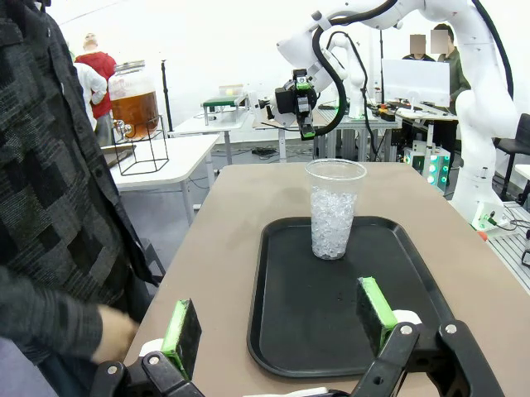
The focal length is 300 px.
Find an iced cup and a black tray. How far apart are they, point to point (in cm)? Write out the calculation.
Iced cup: pixel (337, 190), depth ≈ 40.7 cm
Black tray: pixel (306, 332), depth ≈ 34.4 cm
Difference in the image plane ≈ 18.4 cm
Depth difference = 40.7 − 34.4 = 6.3 cm
Total distance = √(difference in the image plane² + depth difference²) = √(18.4² + 6.3²) = 19.4 cm
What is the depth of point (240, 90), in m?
2.653
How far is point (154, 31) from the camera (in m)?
2.967
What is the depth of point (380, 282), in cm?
41.5
